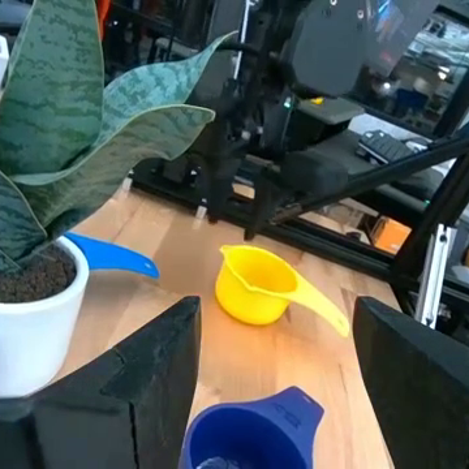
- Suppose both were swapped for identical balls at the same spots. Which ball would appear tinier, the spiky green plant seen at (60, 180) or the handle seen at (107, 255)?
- The handle.
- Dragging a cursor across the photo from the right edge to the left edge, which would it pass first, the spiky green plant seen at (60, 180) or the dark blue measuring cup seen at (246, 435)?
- The dark blue measuring cup.
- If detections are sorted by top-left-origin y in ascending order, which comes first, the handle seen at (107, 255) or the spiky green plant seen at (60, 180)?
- The spiky green plant.
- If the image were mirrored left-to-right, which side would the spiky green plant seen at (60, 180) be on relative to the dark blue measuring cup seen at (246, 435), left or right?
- Right.
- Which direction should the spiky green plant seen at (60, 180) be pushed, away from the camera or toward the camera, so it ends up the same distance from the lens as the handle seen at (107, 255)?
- Away from the camera.
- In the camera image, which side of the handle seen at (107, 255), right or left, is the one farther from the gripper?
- Left.
